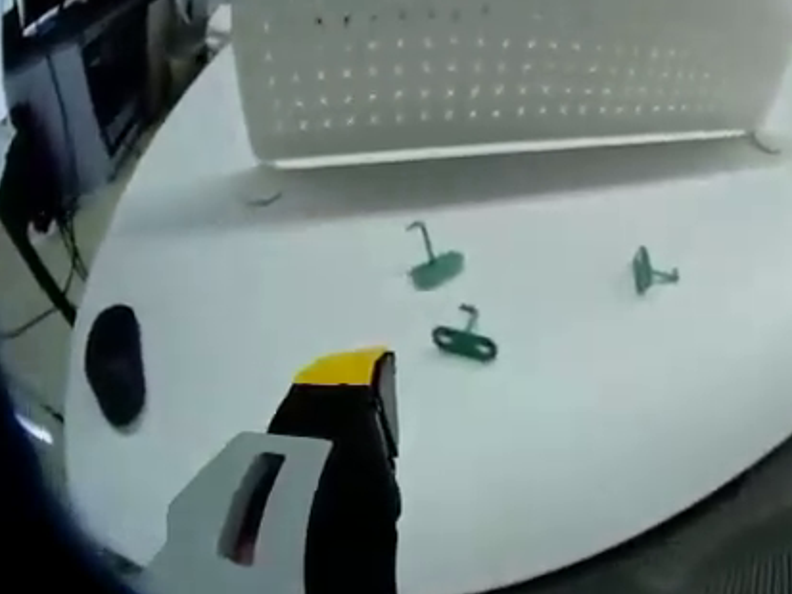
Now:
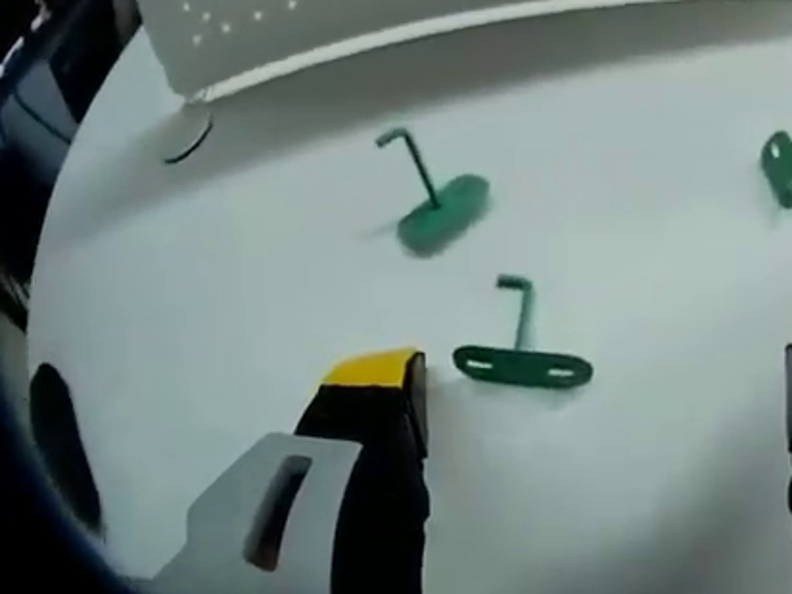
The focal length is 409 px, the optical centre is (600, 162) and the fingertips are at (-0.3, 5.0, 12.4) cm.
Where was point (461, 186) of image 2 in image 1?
[447, 257]
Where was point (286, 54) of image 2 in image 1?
[341, 152]
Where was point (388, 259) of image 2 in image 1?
[397, 290]
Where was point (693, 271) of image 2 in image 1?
[570, 320]
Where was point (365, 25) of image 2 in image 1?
[396, 145]
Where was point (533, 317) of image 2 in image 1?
[475, 326]
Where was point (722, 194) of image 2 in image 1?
[602, 282]
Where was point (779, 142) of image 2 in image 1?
[641, 253]
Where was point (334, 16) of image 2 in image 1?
[378, 135]
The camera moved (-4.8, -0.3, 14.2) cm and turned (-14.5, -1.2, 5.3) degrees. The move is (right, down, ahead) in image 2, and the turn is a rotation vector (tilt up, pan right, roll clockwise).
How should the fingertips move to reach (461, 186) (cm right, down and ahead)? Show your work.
Same point in image 1: (447, 257)
Lens distortion: too large to triangulate
Depth by eye ≈ 17.3 cm
Right of the camera ≈ -6.2 cm
Down from the camera ≈ 1.1 cm
Offset = (right, down, depth) - fingertips = (-6.2, 1.1, 17.3) - (-0.3, 5.0, 12.4) = (-5.9, -3.9, 4.9) cm
If I closed now, would that point be between the fingertips? no
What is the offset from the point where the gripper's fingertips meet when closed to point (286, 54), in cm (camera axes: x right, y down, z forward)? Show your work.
Same point in image 1: (341, 152)
Lens distortion: too large to triangulate
Depth by eye ≈ 20.7 cm
Right of the camera ≈ -21.1 cm
Down from the camera ≈ -7.2 cm
Offset = (right, down, depth) - fingertips = (-21.1, -7.2, 20.7) - (-0.3, 5.0, 12.4) = (-20.8, -12.2, 8.3) cm
If I closed now, would that point be between the fingertips? no
